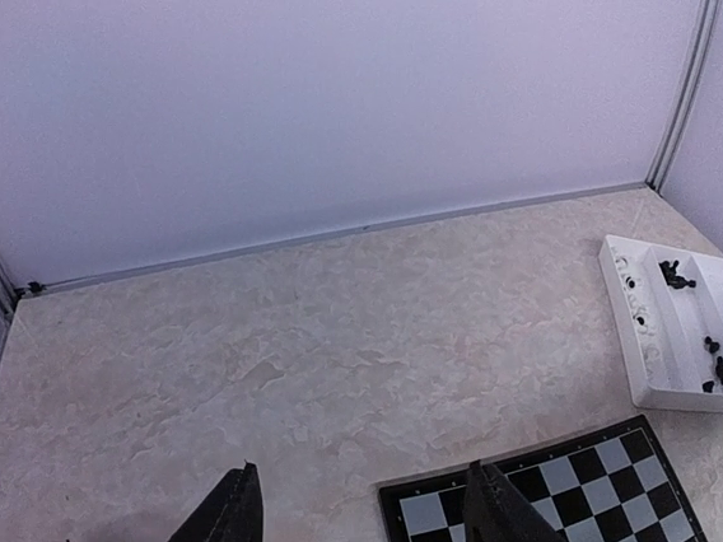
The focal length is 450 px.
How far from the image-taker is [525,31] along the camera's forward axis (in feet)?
1.71

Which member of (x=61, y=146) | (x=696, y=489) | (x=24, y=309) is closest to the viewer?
(x=696, y=489)

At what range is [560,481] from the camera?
1.114 feet

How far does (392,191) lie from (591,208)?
1.151 feet

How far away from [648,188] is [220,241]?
79.3 centimetres

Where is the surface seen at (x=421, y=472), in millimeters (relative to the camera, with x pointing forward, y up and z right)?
(368, -178, 54)

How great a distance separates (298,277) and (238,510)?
475 mm

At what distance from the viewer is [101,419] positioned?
1.272ft

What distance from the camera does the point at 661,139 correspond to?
0.75 m

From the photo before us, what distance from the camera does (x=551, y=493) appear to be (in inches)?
13.05

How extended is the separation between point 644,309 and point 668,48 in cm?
48.6

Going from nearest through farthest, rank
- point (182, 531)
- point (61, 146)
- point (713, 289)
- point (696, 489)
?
1. point (182, 531)
2. point (696, 489)
3. point (61, 146)
4. point (713, 289)

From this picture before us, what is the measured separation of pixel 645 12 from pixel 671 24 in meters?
0.08

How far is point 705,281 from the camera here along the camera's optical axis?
0.52 metres

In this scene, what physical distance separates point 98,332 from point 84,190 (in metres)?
0.18

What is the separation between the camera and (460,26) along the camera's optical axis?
0.49 meters

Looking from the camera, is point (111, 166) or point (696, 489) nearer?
point (696, 489)

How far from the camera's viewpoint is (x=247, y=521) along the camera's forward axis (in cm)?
8.6

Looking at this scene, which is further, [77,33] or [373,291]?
[373,291]

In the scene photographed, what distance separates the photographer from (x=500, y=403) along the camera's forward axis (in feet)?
1.38

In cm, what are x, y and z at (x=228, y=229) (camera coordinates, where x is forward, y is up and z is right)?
(59.6, 5.6, -18.2)

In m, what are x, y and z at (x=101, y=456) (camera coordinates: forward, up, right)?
(0.358, -0.179, -0.250)

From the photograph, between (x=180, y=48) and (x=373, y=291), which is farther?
(x=373, y=291)
